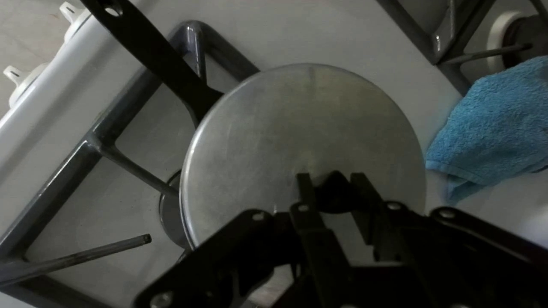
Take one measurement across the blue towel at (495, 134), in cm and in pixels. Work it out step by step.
Actual span ≈ 12.5 cm
Edges: (475, 82), (512, 177)
Span in pixels = √((512 − 475)² + (177 − 82)²) = 102 px
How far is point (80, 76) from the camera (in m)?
0.245
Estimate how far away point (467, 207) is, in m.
0.395
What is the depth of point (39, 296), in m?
0.247
